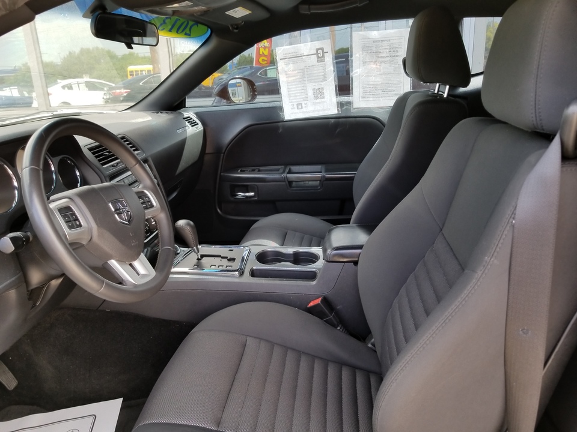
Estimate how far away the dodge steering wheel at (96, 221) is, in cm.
86.0
